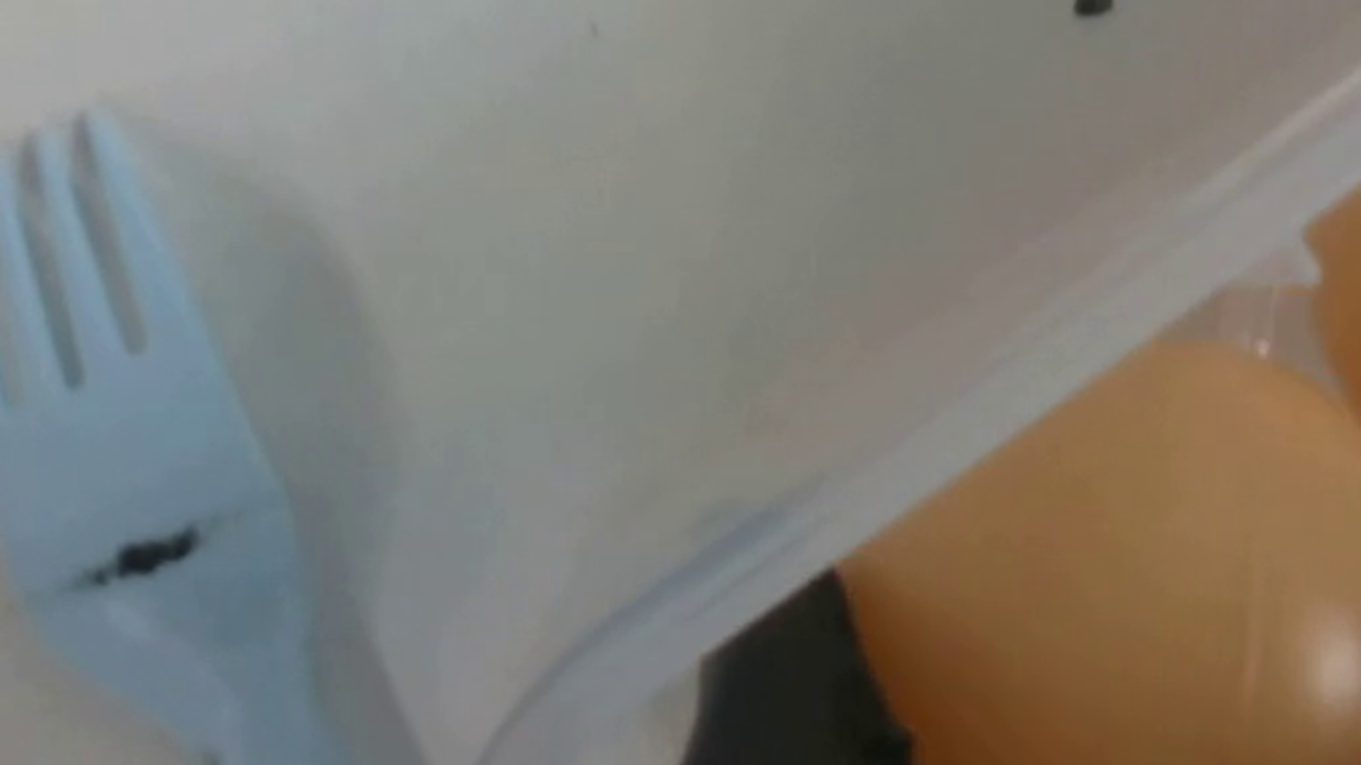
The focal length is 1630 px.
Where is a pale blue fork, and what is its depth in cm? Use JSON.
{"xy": [135, 497], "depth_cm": 15.2}
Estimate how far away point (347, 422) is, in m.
0.157
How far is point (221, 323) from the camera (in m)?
0.153
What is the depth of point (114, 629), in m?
0.153
